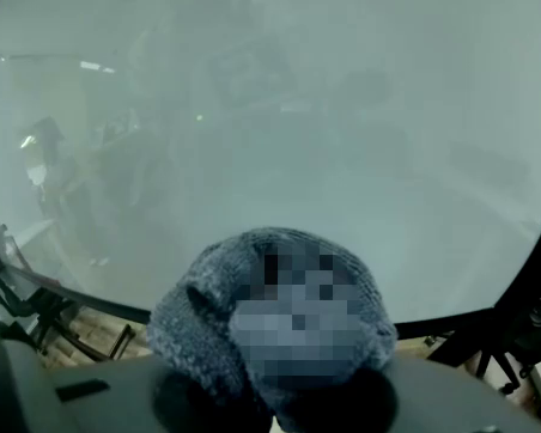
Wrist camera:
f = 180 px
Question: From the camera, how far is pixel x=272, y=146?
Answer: 24.4 centimetres from the camera.

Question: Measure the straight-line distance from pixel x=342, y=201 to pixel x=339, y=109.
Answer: Just about 13.1 centimetres.

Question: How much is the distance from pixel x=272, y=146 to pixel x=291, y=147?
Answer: Best guess: 2.6 centimetres.

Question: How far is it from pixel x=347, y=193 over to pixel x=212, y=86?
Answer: My estimate is 25.0 centimetres.

